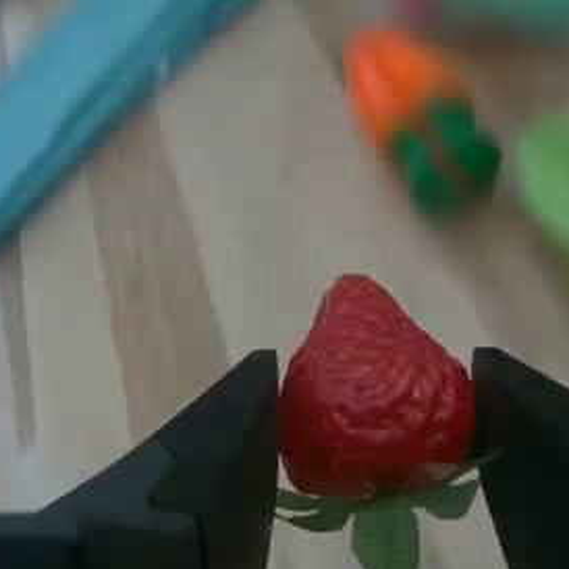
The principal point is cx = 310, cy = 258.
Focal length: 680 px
1. Where would the pepper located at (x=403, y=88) be in the camera's coordinate system (x right, y down, z forward)? Give x, y, z in meters.
[0.032, -0.060, 0.235]
